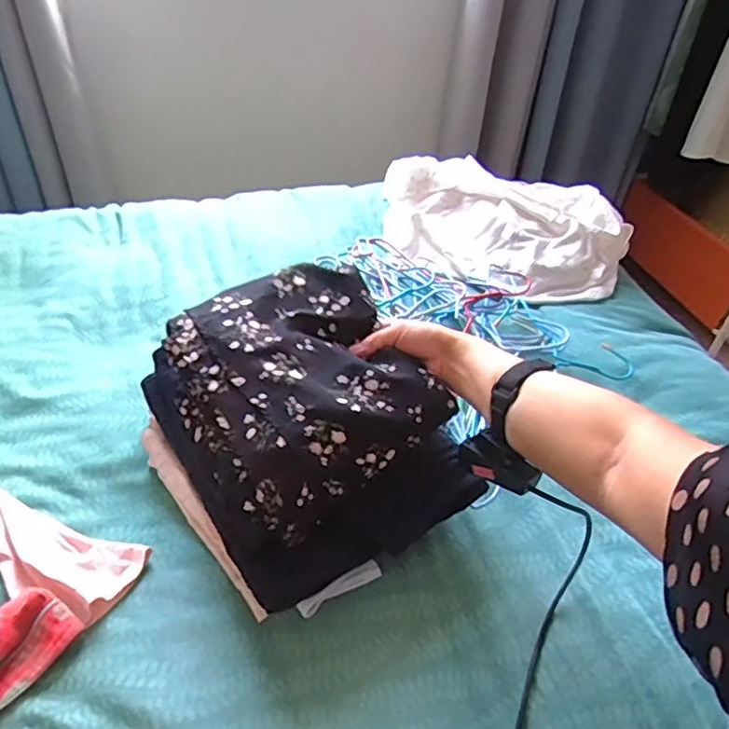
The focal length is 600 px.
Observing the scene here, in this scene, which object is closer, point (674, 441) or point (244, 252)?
point (674, 441)

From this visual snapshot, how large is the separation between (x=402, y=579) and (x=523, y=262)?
0.571 meters

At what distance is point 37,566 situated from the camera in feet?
1.876

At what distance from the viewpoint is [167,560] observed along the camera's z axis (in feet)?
1.924

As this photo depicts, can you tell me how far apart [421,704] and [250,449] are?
260 millimetres

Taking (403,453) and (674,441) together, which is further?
(403,453)

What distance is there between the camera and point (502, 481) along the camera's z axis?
0.524m

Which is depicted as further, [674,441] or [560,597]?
[560,597]

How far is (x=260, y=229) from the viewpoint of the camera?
1070mm

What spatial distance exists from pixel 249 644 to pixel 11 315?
1.993ft

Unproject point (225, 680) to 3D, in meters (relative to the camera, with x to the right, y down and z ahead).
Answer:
(-0.118, 0.266, 0.507)

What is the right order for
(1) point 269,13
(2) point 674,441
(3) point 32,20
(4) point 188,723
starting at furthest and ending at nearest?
(1) point 269,13 > (3) point 32,20 > (4) point 188,723 > (2) point 674,441

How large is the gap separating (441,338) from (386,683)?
1.034 ft

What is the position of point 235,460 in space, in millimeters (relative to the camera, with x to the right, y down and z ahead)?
(-110, 81, 511)

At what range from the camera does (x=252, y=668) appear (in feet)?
1.700

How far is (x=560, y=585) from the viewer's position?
1.922 feet

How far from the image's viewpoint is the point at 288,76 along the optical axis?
158.0cm

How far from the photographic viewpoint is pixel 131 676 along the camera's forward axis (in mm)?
503

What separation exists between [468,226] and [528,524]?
0.578 meters

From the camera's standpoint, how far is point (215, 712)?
0.487 m

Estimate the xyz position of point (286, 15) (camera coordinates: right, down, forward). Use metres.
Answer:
(-0.189, -0.846, 1.455)

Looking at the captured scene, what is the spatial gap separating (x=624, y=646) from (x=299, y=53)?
4.892 ft

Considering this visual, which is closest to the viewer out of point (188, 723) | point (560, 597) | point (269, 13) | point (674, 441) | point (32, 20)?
point (674, 441)
